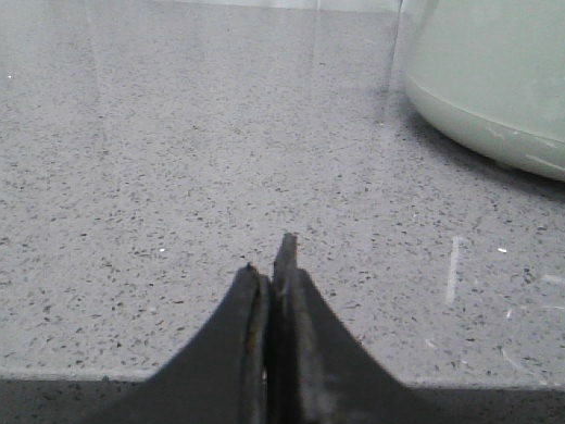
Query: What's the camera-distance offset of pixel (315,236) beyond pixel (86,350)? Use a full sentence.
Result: The camera's distance to pixel (315,236) is greater than its distance to pixel (86,350) by 0.066 metres.
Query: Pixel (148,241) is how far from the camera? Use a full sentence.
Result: The distance between the lens and pixel (148,241) is 0.246 metres.
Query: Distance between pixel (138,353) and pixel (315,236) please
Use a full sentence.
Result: The segment joining pixel (138,353) and pixel (315,236) has a length of 0.101 metres.
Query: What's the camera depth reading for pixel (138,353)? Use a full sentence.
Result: Pixel (138,353) sits 0.189 metres from the camera.
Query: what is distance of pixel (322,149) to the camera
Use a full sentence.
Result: The distance between the lens and pixel (322,149) is 0.340 metres.
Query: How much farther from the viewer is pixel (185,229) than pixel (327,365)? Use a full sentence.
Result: Compared with pixel (327,365), pixel (185,229) is farther from the lens by 0.179 metres.
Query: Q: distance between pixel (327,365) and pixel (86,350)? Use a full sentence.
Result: The real-world distance between pixel (327,365) and pixel (86,350) is approximately 0.138 metres.
